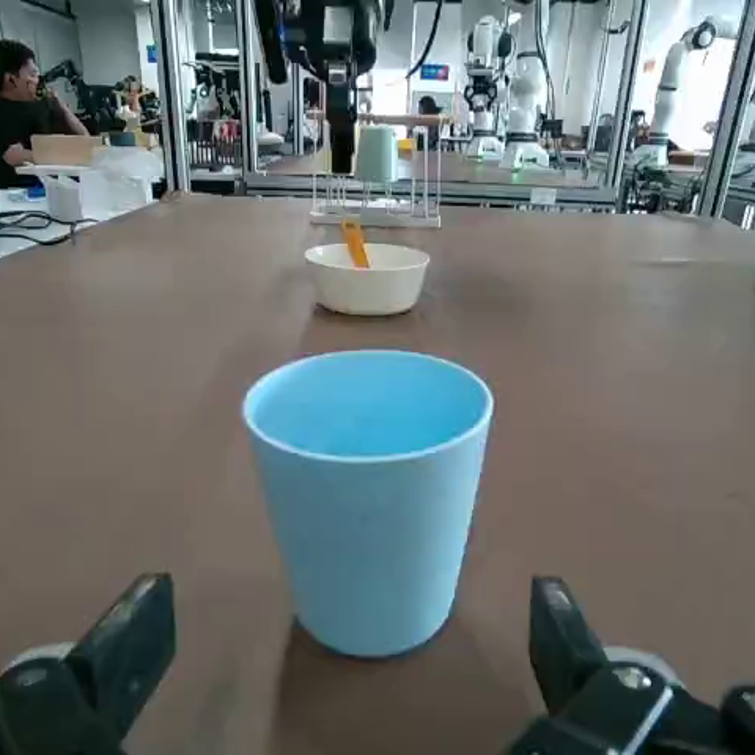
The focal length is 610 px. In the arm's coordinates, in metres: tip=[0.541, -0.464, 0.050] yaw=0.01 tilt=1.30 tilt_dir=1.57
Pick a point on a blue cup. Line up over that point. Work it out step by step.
Blue cup: pixel (370, 439)
Spot straight below the gripper: (355, 735)
Error right in the image: about 0.001 m
Error up in the image: about 0.080 m
Image right, in the arm's axes = (cos(yaw), sin(yaw)) = (cos(0.01), sin(0.01)) = (1.000, 0.010)
Image up, in the arm's axes = (-sin(yaw), cos(yaw)) = (-0.010, 1.000)
Move = error right * image right + error up * image up = 0.001 * (1.000, 0.010) + 0.080 * (-0.010, 1.000) = (0.000, 0.080) m
Target = tip + move = (0.541, -0.464) + (0.000, 0.080) = (0.541, -0.384) m
Length of the move = sqrt(0.000^2 + 0.080^2) = 0.080 m
Lined up already (within 0.02 m)? 0.080 >= 0.02, so no
